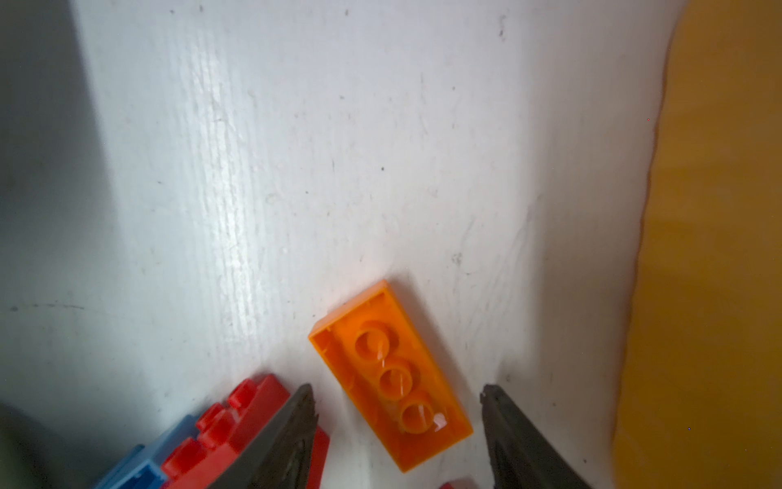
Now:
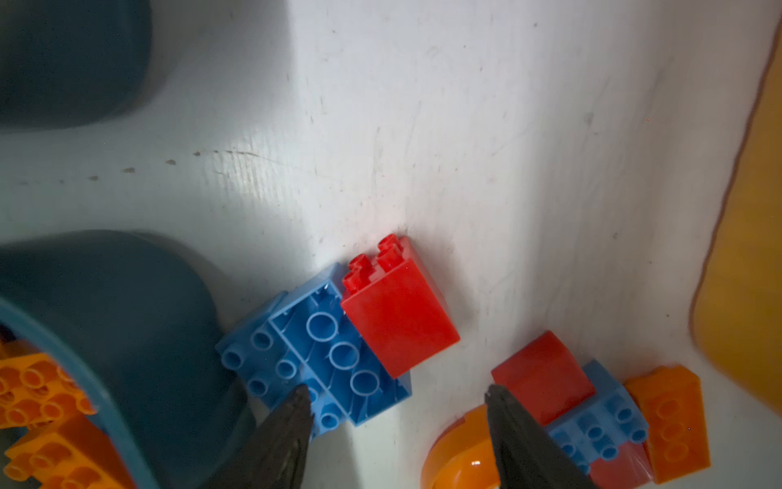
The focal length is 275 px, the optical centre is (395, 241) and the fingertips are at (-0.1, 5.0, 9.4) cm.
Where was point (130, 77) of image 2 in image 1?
out of view
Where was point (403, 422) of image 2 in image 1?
out of view
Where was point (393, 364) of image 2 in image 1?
out of view
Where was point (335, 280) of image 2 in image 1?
[157, 461]
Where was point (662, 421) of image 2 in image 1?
out of view
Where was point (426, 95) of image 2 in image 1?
[270, 242]
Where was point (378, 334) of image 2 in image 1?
out of view
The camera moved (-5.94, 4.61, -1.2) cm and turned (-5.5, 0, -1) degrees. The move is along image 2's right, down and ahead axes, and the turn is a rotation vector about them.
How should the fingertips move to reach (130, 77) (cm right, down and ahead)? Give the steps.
Same point in image 1: out of view, so can't triangulate
Depth by eye ≈ 9.8 cm
Right of the camera ≈ -9.5 cm
Down from the camera ≈ -5.5 cm
From the fingertips = (right, down, depth) - fingertips = (-9.5, -5.5, 9.8) - (-0.1, 5.0, 9.4) = (-9.4, -10.5, 0.4) cm
Is that point where the fingertips would close? no
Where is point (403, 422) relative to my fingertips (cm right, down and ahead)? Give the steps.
Same point in image 1: out of view, so can't triangulate
Depth by eye ≈ 15.8 cm
Right of the camera ≈ 0.5 cm
Down from the camera ≈ 9.8 cm
From the fingertips = (right, down, depth) - fingertips = (0.5, 9.8, 15.8) - (-0.1, 5.0, 9.4) = (0.6, 4.8, 6.4) cm
Is that point where the fingertips would close? no
